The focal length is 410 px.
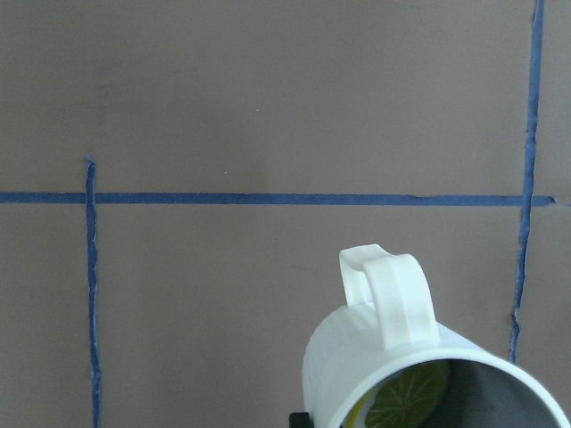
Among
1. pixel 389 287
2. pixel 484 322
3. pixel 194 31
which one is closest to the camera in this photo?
pixel 389 287

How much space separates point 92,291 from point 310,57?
285 mm

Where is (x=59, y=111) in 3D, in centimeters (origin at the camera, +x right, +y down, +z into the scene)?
(-19.5, -9.1, 35.7)

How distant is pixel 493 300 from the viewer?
39.3 cm

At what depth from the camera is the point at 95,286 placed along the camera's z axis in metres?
0.38

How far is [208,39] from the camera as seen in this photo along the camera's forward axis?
35.6cm

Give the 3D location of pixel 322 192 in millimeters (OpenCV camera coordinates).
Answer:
(33, -22, 375)

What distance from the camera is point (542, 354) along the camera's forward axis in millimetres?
402

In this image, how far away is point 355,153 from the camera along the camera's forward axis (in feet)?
1.22

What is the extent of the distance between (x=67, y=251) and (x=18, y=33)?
19.0 cm

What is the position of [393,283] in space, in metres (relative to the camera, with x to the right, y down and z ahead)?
(0.038, 0.023, 0.144)

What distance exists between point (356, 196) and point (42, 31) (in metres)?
0.30

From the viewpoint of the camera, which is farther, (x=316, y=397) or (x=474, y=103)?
(x=474, y=103)

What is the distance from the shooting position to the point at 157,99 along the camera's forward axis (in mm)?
359

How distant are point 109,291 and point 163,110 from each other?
0.17m

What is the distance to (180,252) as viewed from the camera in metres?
0.38

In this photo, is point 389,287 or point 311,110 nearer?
point 389,287

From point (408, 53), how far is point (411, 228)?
0.513 ft

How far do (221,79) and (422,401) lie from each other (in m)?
0.29

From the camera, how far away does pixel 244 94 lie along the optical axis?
0.36 meters

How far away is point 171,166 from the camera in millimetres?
366

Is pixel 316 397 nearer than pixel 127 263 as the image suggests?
Yes

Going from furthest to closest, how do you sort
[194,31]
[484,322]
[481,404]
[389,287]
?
[484,322] > [194,31] > [481,404] > [389,287]
